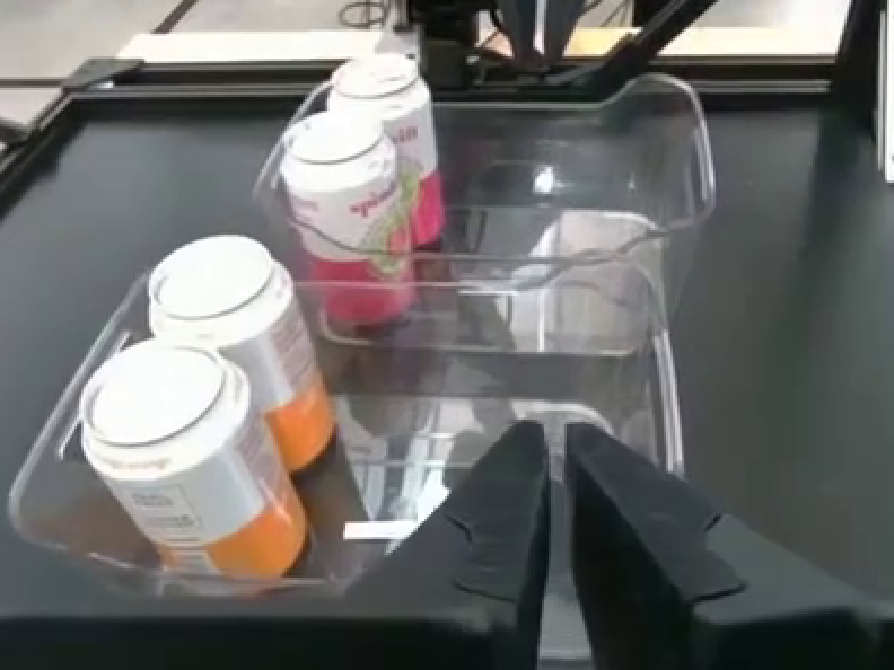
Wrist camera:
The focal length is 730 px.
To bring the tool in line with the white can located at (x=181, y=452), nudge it left.
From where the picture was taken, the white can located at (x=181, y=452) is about 278 mm away.
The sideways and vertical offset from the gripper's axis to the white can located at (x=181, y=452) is 131 mm to the left and 83 mm down.
